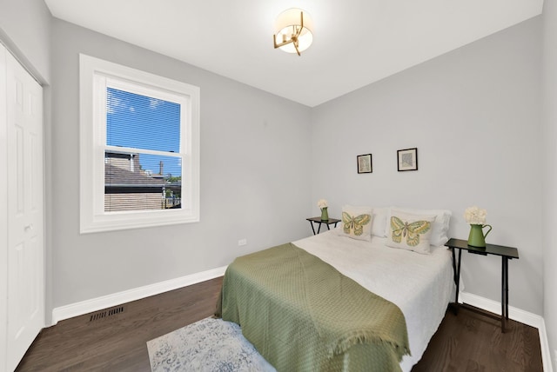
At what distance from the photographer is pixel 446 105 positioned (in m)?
2.47

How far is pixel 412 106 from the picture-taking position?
2766mm

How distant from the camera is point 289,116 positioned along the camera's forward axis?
12.6 ft

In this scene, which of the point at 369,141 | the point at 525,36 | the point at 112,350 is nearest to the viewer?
the point at 112,350

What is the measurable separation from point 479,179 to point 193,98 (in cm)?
341

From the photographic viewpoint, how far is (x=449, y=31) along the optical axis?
2131 millimetres

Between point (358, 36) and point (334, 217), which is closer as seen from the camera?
point (358, 36)

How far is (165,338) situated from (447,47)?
3997mm

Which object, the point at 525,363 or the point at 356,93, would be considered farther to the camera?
the point at 356,93

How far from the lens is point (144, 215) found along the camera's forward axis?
99.3 inches

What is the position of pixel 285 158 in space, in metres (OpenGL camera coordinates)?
(0.13, 0.48, -3.78)

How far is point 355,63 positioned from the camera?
2688 mm

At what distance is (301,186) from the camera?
4031mm

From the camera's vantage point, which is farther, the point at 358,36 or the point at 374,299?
the point at 358,36

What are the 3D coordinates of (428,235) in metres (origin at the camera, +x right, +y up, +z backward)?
(1.57, -0.51, -2.25)

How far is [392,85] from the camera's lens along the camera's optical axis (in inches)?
116

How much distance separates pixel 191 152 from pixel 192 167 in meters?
0.19

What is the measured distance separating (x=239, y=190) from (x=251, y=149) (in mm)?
673

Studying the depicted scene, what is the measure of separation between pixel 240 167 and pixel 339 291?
2.23 meters

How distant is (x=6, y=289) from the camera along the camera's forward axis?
1308 millimetres

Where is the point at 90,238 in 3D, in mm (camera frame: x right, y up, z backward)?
(-1891, -528, -2158)

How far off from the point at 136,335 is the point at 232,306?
32.6 inches

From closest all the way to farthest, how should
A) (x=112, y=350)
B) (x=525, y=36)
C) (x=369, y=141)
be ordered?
(x=112, y=350) < (x=525, y=36) < (x=369, y=141)
